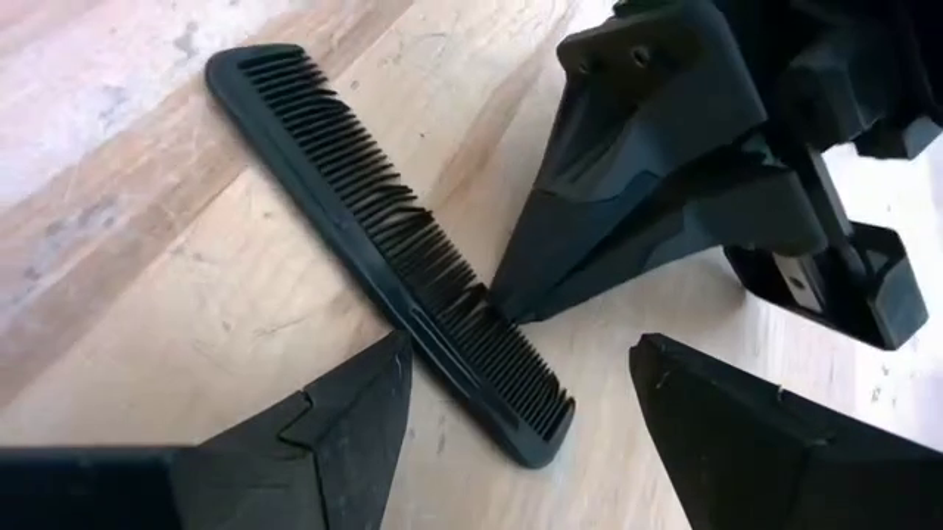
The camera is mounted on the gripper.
Operator question: how far should I jog the arm left/right and up/down to center on the black comb located at (302, 130) in centimeters? Roughly is fine. Just the number. Positive means right and down.
-5, -5

